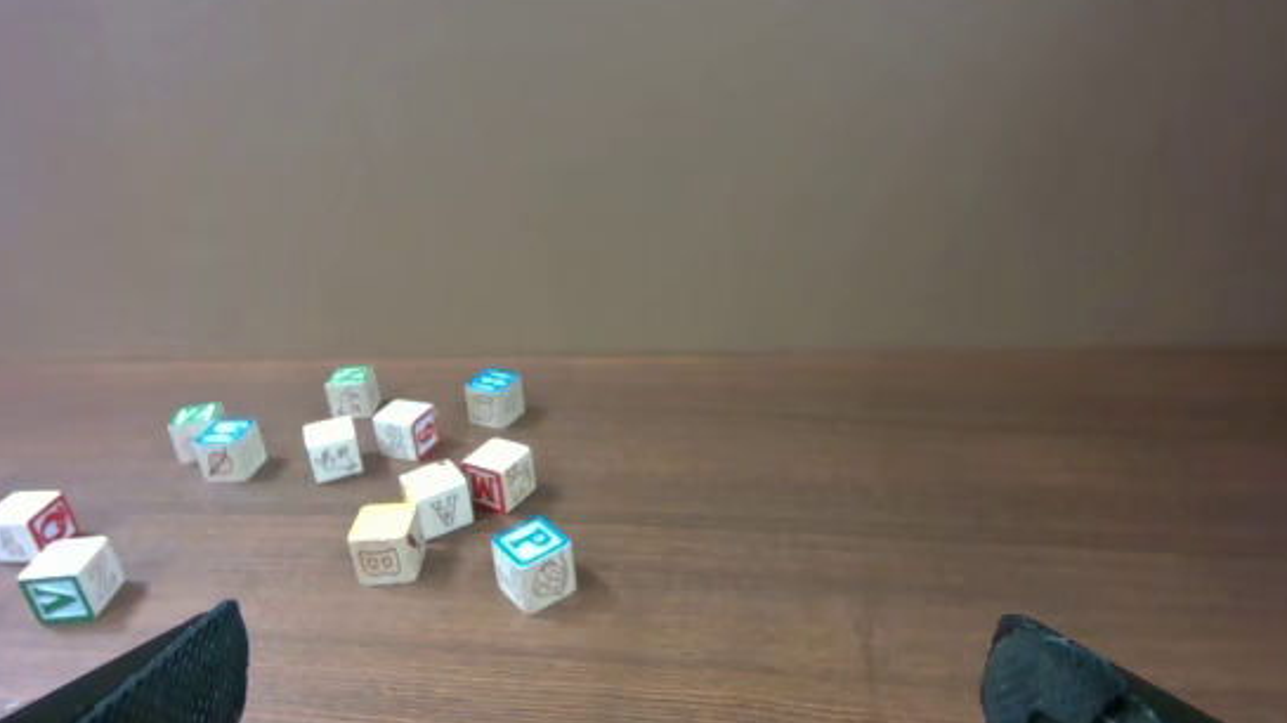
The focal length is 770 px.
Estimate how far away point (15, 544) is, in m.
0.427
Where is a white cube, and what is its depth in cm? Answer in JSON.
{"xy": [438, 492], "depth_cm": 42.3}
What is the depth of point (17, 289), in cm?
68.8
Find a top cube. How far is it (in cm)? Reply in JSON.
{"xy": [494, 388], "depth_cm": 53.2}
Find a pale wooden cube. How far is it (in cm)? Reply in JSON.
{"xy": [74, 575], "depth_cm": 37.6}
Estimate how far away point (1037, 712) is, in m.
0.083
